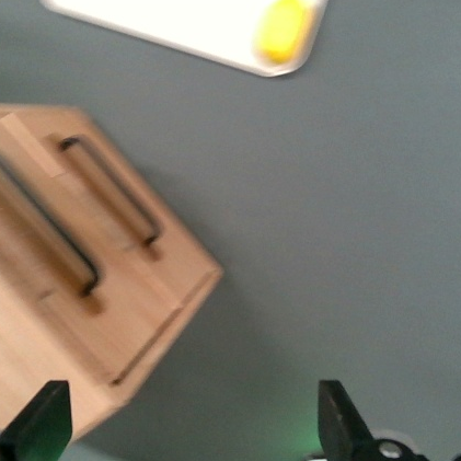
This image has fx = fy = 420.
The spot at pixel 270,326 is 0.0 cm above the table.
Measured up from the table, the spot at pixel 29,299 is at 33.2 cm.
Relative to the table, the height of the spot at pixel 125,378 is 31.0 cm.
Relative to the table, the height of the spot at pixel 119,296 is 23.8 cm.
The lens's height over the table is 59.5 cm.
